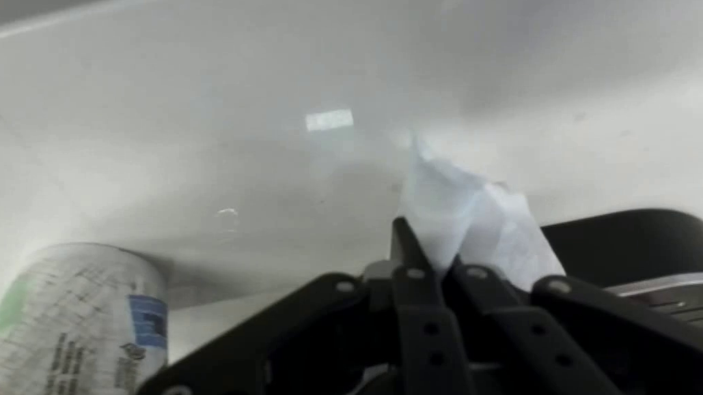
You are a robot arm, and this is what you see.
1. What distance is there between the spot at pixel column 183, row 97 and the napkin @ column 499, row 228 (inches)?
4.2 inches.
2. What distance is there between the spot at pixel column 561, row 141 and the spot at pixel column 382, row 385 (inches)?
5.2 inches.
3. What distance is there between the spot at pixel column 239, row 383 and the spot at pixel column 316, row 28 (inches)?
3.8 inches.
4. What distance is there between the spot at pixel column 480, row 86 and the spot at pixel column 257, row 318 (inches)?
4.1 inches.
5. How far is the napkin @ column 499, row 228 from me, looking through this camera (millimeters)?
163 millimeters.
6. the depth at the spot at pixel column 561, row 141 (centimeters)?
19.0 centimeters.
